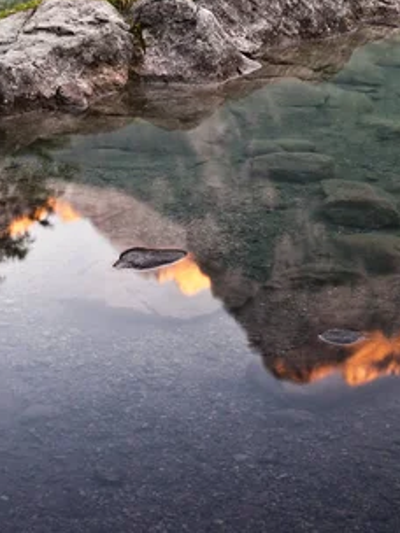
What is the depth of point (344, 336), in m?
6.699
